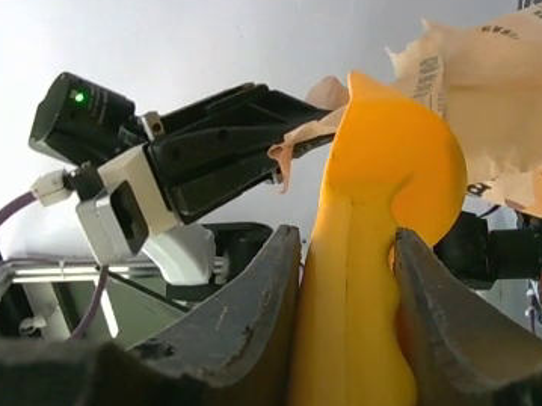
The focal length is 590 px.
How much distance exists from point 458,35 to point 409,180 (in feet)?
0.421

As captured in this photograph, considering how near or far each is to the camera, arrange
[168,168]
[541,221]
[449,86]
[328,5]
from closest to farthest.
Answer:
[449,86] → [168,168] → [541,221] → [328,5]

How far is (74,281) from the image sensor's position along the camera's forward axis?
121.0cm

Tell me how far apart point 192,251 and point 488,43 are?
0.472 m

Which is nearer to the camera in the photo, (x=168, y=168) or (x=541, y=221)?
(x=168, y=168)

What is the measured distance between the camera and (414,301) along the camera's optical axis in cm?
9.6

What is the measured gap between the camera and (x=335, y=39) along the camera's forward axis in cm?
89.4

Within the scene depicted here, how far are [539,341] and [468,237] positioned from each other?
63.3cm

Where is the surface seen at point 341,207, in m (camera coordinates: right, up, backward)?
(0.019, -0.001, -0.153)

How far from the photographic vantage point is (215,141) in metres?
0.389

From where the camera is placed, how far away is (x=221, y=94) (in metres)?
0.430

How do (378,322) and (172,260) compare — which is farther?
(172,260)

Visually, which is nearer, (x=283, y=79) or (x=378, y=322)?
(x=378, y=322)

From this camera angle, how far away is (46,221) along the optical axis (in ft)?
3.852

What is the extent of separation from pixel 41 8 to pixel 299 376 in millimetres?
965

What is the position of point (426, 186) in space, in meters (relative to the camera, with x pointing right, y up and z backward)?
(0.048, 0.005, -0.178)

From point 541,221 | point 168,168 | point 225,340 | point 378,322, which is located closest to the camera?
point 225,340

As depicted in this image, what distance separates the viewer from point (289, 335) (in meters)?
0.106

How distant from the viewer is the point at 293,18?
88.5 centimetres

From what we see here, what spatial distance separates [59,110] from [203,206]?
0.413 feet

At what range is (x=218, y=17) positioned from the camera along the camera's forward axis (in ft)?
2.965

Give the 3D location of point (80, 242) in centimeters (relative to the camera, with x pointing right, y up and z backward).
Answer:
(-35.5, -7.2, -119.1)
